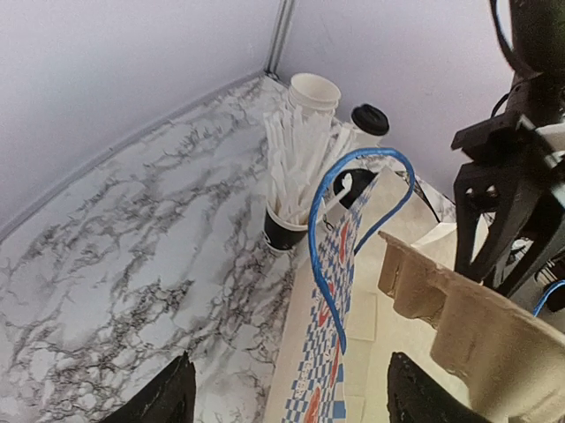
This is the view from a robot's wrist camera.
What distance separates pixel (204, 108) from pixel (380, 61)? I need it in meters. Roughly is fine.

0.46m

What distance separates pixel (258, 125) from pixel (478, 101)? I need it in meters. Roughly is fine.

0.54m

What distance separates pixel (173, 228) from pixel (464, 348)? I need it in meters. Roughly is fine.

0.47m

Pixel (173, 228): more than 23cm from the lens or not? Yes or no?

Yes

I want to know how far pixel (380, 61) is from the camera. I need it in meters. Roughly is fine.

0.67m

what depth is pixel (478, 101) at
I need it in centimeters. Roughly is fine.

57cm

